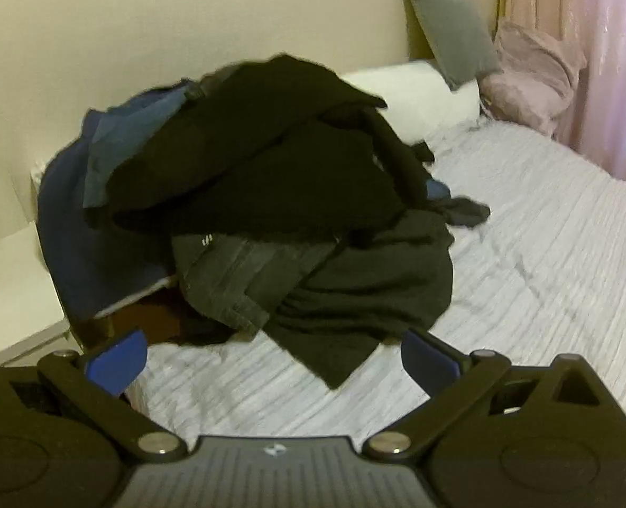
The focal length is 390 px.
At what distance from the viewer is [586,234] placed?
0.803 metres

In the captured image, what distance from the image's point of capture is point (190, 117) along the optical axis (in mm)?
491

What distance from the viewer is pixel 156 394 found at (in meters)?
0.512

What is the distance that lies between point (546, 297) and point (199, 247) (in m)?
0.615

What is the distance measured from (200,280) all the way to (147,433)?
46.7 cm

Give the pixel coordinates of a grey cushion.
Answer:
[451,29]

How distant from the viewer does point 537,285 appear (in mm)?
673

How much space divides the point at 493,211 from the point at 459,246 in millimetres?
190

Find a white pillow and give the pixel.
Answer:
(415, 98)

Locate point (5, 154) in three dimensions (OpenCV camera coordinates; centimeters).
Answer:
(-59.9, -19.6, 58.2)

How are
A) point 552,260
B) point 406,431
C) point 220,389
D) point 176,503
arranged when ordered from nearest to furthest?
1. point 176,503
2. point 406,431
3. point 220,389
4. point 552,260

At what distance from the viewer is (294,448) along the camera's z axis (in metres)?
0.063

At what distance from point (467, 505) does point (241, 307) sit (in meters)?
0.492

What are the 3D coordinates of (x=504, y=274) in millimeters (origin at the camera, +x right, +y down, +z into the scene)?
(366, 40, 692)

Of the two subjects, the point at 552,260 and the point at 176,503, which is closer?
the point at 176,503

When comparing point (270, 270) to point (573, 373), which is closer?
point (573, 373)

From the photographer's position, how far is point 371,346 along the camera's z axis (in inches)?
21.03

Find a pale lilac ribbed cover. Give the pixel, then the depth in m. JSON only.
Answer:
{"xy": [546, 267], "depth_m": 0.711}

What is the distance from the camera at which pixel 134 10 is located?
62.3 centimetres

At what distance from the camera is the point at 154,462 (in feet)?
0.186
